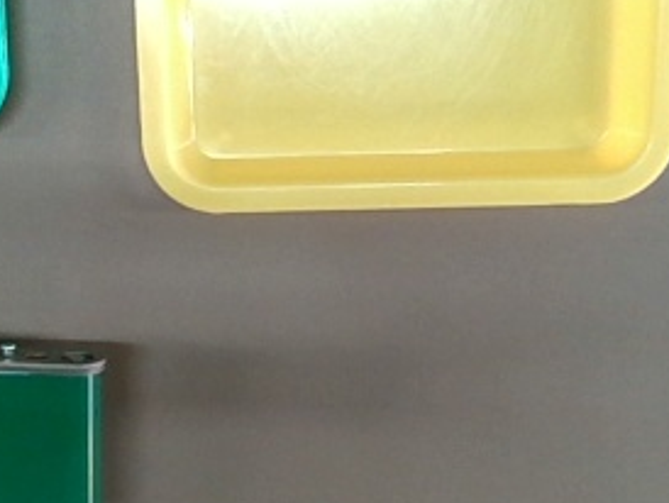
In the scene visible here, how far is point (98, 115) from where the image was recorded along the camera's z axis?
482mm

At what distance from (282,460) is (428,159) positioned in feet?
0.601

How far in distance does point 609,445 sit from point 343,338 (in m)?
0.161

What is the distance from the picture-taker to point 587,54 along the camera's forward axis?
496mm

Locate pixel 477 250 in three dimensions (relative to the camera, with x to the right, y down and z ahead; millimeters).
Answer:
(74, 0, 511)

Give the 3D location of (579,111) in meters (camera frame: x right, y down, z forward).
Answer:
(0.125, -0.072, 0.501)

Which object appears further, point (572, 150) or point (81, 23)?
point (572, 150)

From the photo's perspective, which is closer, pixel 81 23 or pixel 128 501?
pixel 81 23

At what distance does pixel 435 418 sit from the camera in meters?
0.528

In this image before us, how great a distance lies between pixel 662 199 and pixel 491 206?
0.090 meters

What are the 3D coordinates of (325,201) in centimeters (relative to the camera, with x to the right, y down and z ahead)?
(-0.5, -2.5, 47.8)

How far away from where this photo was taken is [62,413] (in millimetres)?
445

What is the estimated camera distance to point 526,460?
1.758 ft

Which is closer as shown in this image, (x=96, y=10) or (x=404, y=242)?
(x=96, y=10)

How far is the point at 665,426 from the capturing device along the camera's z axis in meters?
0.538

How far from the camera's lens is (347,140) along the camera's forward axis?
0.495 metres

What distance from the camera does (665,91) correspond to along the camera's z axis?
48.0cm

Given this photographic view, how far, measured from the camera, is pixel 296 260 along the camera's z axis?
504 mm

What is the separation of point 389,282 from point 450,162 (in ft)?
0.232

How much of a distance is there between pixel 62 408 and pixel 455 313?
0.212 m

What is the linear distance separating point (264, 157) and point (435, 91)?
0.094 metres
